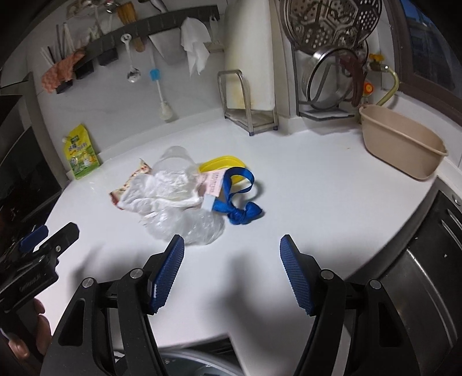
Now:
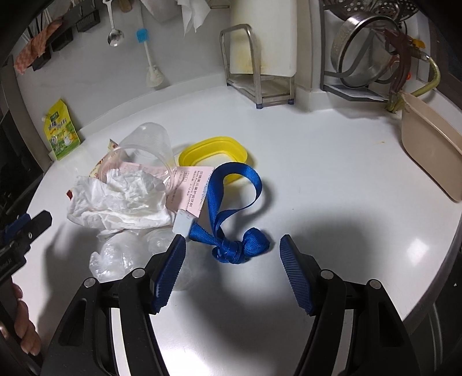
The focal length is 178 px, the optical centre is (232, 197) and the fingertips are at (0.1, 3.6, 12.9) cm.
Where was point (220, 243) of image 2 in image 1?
[232, 209]
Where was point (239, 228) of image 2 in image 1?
[242, 204]
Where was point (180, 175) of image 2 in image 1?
[202, 177]
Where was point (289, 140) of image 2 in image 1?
[273, 155]
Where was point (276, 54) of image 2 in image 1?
[260, 93]
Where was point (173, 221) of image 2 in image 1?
[202, 201]
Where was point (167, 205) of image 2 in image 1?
[198, 192]
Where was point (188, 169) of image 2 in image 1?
[208, 173]
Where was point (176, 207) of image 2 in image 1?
[202, 194]
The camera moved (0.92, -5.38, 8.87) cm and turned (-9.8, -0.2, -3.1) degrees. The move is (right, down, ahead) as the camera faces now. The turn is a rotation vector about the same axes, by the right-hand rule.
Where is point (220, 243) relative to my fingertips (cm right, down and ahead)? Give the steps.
In image 1: (232, 209)
Lens distortion: small
Corrected for the turn = (232, 209) rotated by (9.8, 0.2, 3.1) degrees = (233, 178)
Shift in y = 178 - 243 = -65 px
Pixels from centre = 178 - 197 = -19 px
Depth = (focal length * move down - pixels from centre * move ahead) / shift = (178 * (-5.38) - (-19) * 8.87) / (-65) = (-957.64 - (-168.53)) / (-65) = -789.11 / (-65) = 12.1 cm
Right of the camera = (x - centre x) * depth / focal length = (220 - 232) * 12.1 / 178 = -0.8 cm
Down from the camera = (y - centre y) * depth / focal length = (243 - 197) * 12.1 / 178 = 3.1 cm
From the fingertips = (right, down, depth) - fingertips = (-0.8, 3.1, 12.1) - (0.1, 3.6, 12.9) = (-0.9, -0.5, -0.8) cm
Would the fingertips close on that exact spot? yes
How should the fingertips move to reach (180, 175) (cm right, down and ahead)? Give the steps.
In image 1: (202, 177)
Lens distortion: small
Corrected for the turn = (202, 177) rotated by (9.8, 0.2, 3.1) degrees = (204, 144)
Shift in y = 144 - 175 = -31 px
Pixels from centre = 144 - 197 = -53 px
Depth = (focal length * move down - pixels from centre * move ahead) / shift = (178 * (-5.38) - (-53) * 8.87) / (-31) = (-957.64 - (-470.11)) / (-31) = -487.53 / (-31) = 15.7 cm
Right of the camera ~ -4.8 cm
Down from the camera ~ -2.0 cm
From the fingertips = (right, down, depth) - fingertips = (-4.8, -2.0, 15.7) - (0.1, 3.6, 12.9) = (-4.9, -5.6, 2.8) cm
Would the fingertips close on that exact spot? no
